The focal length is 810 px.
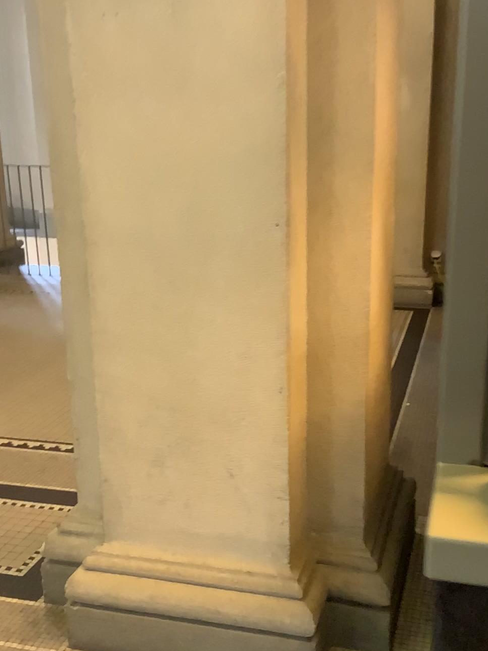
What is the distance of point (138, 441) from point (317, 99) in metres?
1.00

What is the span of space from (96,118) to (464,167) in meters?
1.23

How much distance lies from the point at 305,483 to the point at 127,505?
0.50 metres

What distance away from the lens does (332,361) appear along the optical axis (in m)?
2.17

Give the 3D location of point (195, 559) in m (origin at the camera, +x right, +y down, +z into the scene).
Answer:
(-0.13, 0.64, 2.22)

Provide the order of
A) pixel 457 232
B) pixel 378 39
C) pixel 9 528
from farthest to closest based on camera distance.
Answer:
pixel 9 528 > pixel 378 39 > pixel 457 232

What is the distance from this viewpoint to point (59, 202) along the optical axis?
2.28m

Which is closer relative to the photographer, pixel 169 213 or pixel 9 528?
pixel 169 213

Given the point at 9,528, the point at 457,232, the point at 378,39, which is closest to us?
the point at 457,232

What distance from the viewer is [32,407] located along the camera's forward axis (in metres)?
4.21

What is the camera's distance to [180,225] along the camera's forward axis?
2.00 meters

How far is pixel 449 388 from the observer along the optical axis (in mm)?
1102

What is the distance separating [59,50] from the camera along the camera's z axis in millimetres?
2122

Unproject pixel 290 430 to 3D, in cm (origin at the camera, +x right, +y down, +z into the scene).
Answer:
(12, 27, 212)

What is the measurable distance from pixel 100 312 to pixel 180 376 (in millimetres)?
265

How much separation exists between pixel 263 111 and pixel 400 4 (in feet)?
1.49

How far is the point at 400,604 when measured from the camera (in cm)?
236

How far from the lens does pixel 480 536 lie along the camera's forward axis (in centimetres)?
92

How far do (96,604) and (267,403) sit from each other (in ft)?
2.53

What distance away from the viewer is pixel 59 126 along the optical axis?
2.24 meters

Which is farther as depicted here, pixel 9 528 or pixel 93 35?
pixel 9 528

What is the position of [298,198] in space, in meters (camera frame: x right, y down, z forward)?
(0.14, -0.32, 2.03)
